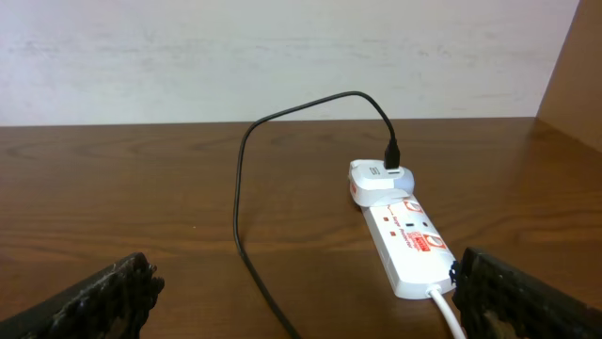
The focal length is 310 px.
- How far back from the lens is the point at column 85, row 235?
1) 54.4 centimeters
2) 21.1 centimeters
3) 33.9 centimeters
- 3
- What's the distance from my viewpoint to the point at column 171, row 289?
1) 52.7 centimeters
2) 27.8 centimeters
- 2
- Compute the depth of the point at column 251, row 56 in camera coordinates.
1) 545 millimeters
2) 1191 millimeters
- 1
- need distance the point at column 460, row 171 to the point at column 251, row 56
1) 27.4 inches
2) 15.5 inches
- 2
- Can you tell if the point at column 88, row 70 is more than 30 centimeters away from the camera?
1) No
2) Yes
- 2
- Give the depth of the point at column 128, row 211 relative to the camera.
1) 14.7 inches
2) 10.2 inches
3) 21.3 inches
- 1
